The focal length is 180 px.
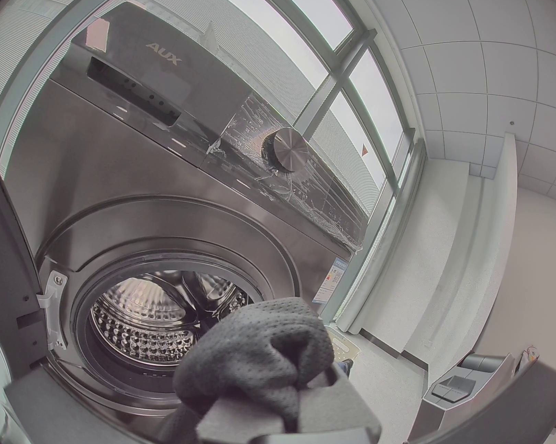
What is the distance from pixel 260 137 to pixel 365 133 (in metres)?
1.739

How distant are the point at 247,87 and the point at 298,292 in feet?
1.112

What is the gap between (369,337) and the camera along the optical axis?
6.098 feet

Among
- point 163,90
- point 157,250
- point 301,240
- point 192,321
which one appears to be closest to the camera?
point 163,90

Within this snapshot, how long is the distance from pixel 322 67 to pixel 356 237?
1.425 meters

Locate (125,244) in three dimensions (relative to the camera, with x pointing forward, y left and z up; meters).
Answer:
(0.161, 0.170, -0.024)

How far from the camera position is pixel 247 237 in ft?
0.793

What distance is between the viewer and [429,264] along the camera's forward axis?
1.733m

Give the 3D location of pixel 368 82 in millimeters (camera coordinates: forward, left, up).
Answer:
(1306, -841, 1344)

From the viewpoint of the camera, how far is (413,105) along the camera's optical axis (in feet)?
5.201

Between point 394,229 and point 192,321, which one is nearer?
point 192,321

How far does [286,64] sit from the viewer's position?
3.103ft

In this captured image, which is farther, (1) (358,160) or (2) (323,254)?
(1) (358,160)

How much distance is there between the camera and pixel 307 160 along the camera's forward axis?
0.256 m

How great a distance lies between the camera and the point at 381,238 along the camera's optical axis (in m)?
1.980

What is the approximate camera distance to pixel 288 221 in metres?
0.263

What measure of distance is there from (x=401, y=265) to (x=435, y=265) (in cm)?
44.3

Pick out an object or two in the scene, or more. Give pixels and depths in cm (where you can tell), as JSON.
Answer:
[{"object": "steel drum", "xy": [140, 319], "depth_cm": 39.9}, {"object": "cloth", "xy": [258, 354]}]
